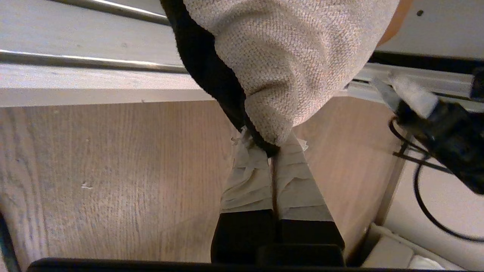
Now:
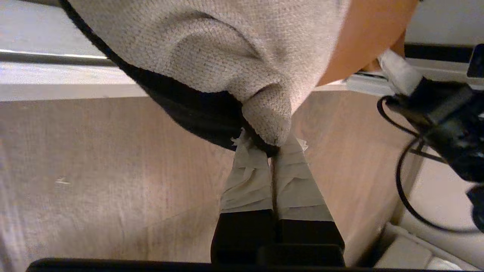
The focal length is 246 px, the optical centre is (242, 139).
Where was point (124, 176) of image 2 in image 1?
[144, 181]
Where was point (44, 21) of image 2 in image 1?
[95, 27]
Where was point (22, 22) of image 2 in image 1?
[76, 27]
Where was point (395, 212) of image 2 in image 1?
[379, 213]
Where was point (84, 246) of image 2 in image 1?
[102, 253]
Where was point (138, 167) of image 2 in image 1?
[157, 171]
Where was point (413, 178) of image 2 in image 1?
[395, 180]
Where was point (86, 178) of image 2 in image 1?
[108, 182]
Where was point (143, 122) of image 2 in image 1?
[164, 126]
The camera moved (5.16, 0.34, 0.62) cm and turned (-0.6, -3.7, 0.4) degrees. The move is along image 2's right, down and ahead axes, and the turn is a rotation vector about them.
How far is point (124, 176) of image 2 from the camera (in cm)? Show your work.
Same point in image 1: (144, 181)
Lens distortion: small
Corrected for the turn = (144, 181) rotated by (0.6, 3.7, -0.4) degrees = (162, 178)
Disparity in x = 162 - 124 = 38 px
Pixels from centre = 162 - 242 = -80 px
Depth = (focal length × move right - pixels from centre × move ahead) / disparity = (246 × 5.16 - (-80) × 0.62) / 38 = (1269.36 - (-49.6)) / 38 = 1318.96 / 38 = 34.7 cm
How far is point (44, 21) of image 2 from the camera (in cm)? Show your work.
Same point in image 1: (95, 27)
Lens distortion: small
Corrected for the turn = (95, 27) rotated by (0.6, 3.7, -0.4) degrees = (114, 29)
Disparity in x = 114 - 44 = 70 px
Pixels from centre = 114 - 242 = -128 px
Depth = (focal length × move right - pixels from centre × move ahead) / disparity = (246 × 5.16 - (-128) × 0.62) / 70 = (1269.36 - (-79.36)) / 70 = 1348.72 / 70 = 19.3 cm
